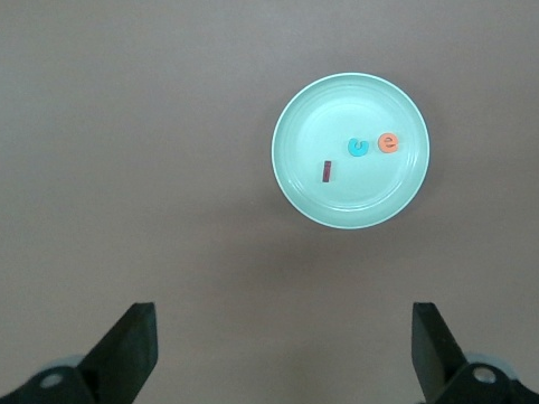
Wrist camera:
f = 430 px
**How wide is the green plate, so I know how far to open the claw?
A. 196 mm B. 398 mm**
A. 196 mm

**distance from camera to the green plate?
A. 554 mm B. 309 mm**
A. 554 mm

